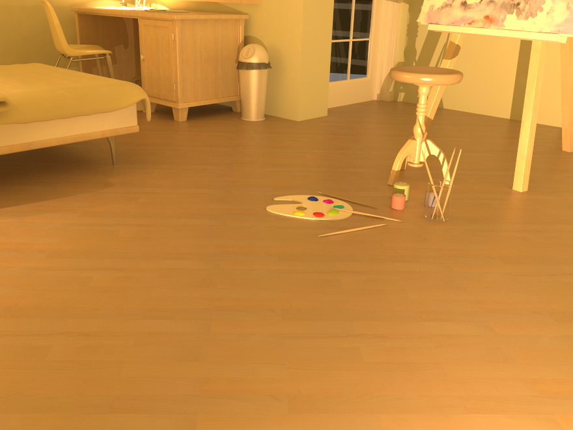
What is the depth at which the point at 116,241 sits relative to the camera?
2.12 meters

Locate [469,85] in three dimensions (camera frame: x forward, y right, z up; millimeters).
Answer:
(4745, 1505, 1061)

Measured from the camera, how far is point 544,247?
2.21 metres

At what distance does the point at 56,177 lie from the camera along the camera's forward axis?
280 centimetres

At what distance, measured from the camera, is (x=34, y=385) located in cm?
134

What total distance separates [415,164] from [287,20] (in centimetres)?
174

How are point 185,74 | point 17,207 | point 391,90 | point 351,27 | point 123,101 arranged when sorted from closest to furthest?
point 17,207 → point 123,101 → point 185,74 → point 351,27 → point 391,90

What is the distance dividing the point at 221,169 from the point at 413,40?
2738mm

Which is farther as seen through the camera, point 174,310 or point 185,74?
point 185,74

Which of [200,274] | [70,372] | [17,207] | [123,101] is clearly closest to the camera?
[70,372]

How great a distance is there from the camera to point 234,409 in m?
1.29

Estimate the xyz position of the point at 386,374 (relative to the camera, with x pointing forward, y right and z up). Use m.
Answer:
(1.43, 0.25, -0.39)

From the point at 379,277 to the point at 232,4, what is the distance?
124 inches

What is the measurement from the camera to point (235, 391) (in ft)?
4.43

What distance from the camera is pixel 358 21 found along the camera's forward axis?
4784mm

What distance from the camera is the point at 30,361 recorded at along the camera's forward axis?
4.69 feet

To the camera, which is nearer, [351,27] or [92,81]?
[92,81]

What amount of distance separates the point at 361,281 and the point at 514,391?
0.62 m

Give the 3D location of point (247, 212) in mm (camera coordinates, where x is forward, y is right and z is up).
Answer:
(2451, -165, 13)

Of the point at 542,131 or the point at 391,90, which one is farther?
the point at 391,90

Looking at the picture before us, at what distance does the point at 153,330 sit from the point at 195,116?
114 inches

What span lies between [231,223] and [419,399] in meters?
1.18

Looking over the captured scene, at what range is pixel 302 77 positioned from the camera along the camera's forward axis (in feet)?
13.6
